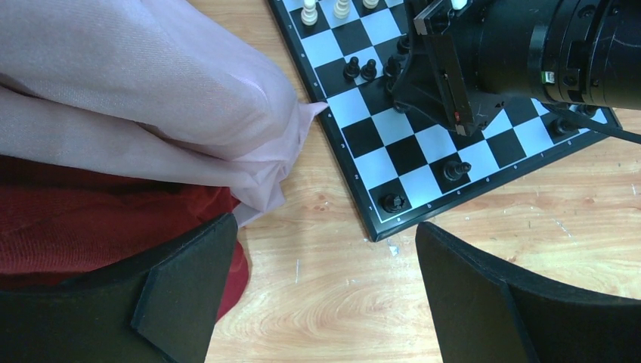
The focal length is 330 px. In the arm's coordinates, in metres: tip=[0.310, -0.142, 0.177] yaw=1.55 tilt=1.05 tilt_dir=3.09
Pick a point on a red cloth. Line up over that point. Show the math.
Red cloth: pixel (83, 217)
Spot straight below the gripper: (315, 234)
Error right in the image ≈ -0.077 m
Error up in the image ≈ -0.002 m
Image right, in the arm's axes = (cos(yaw), sin(yaw)) = (cos(1.55), sin(1.55)) = (0.021, 1.000)
Image up, in the arm's axes = (-sin(yaw), cos(yaw)) = (-1.000, 0.021)
Move = error right × image right + error up × image up = -0.077 × (0.021, 1.000) + (-0.002) × (-1.000, 0.021) = (0.000, -0.077) m
Goal = tip + move = (0.310, -0.142) + (0.000, -0.077) = (0.310, -0.219) m
Length of the move = √(0.000² + (-0.077)²) = 0.077 m
Lined up before the move (within 0.02 m)? 0.077 ≥ 0.02, so no
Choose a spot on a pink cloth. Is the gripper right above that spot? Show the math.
Pink cloth: pixel (143, 97)
Spot straight below the gripper: (315, 234)
Error right in the image ≈ -0.049 m
Error up in the image ≈ 0.026 m
Image right, in the arm's axes = (cos(yaw), sin(yaw)) = (cos(1.55), sin(1.55)) = (0.021, 1.000)
Image up, in the arm's axes = (-sin(yaw), cos(yaw)) = (-1.000, 0.021)
Move = error right × image right + error up × image up = -0.049 × (0.021, 1.000) + 0.026 × (-1.000, 0.021) = (-0.027, -0.048) m
Goal = tip + move = (0.310, -0.142) + (-0.027, -0.048) = (0.283, -0.190) m
Length of the move = √((-0.027)² + (-0.048)²) = 0.055 m
Lined up (within 0.02 m)? 0.055 ≥ 0.02, so no
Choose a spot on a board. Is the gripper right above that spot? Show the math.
Board: pixel (392, 147)
Spot straight below the gripper: (315, 234)
Error right in the image ≈ 0.070 m
Error up in the image ≈ 0.082 m
Image right, in the arm's axes = (cos(yaw), sin(yaw)) = (cos(1.55), sin(1.55)) = (0.021, 1.000)
Image up, in the arm's axes = (-sin(yaw), cos(yaw)) = (-1.000, 0.021)
Move = error right × image right + error up × image up = 0.070 × (0.021, 1.000) + 0.082 × (-1.000, 0.021) = (-0.081, 0.072) m
Goal = tip + move = (0.310, -0.142) + (-0.081, 0.072) = (0.229, -0.070) m
Length of the move = √((-0.081)² + 0.072²) = 0.108 m
Lined up (within 0.02 m)? 0.108 ≥ 0.02, so no
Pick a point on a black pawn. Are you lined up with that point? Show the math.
Black pawn: pixel (352, 69)
Spot straight below the gripper: (315, 234)
Error right in the image ≈ 0.030 m
Error up in the image ≈ 0.153 m
Image right, in the arm's axes = (cos(yaw), sin(yaw)) = (cos(1.55), sin(1.55)) = (0.021, 1.000)
Image up, in the arm's axes = (-sin(yaw), cos(yaw)) = (-1.000, 0.021)
Move = error right × image right + error up × image up = 0.030 × (0.021, 1.000) + 0.153 × (-1.000, 0.021) = (-0.152, 0.033) m
Goal = tip + move = (0.310, -0.142) + (-0.152, 0.033) = (0.158, -0.109) m
Length of the move = √((-0.152)² + 0.033²) = 0.156 m
Lined up (within 0.02 m)? 0.156 ≥ 0.02, so no
